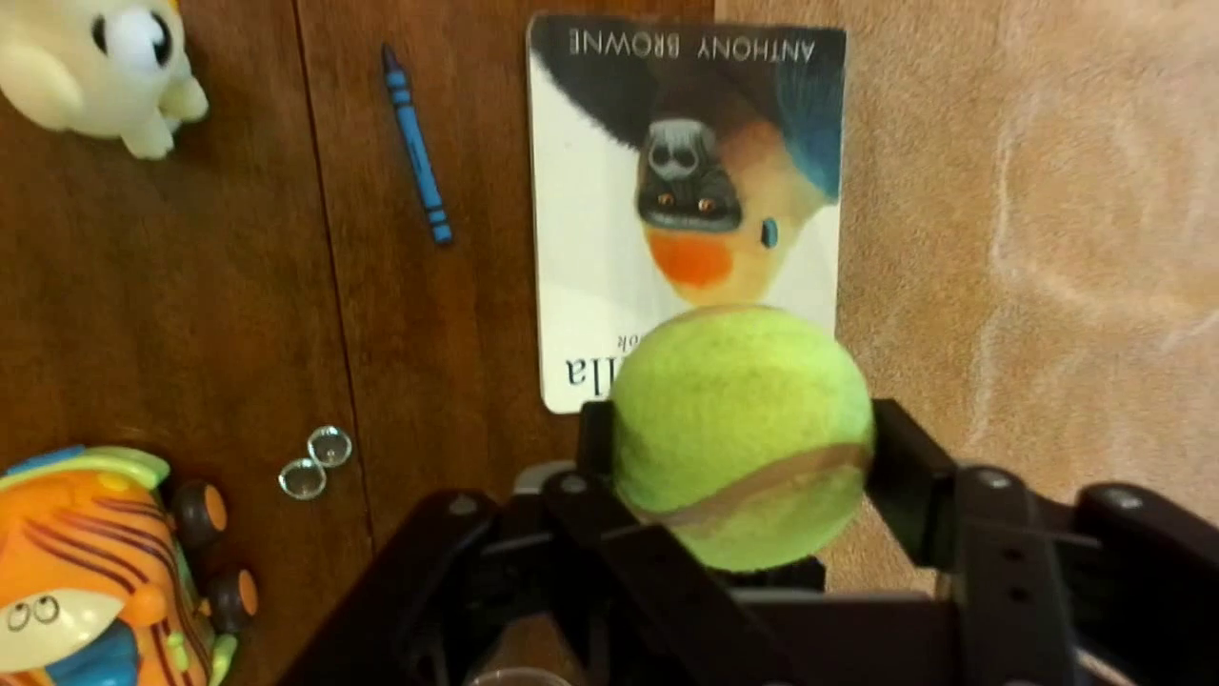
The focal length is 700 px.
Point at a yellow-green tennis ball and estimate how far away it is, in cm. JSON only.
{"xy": [743, 403], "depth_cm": 13.7}
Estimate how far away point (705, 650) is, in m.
0.077
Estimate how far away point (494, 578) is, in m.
0.113
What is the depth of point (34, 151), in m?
0.272
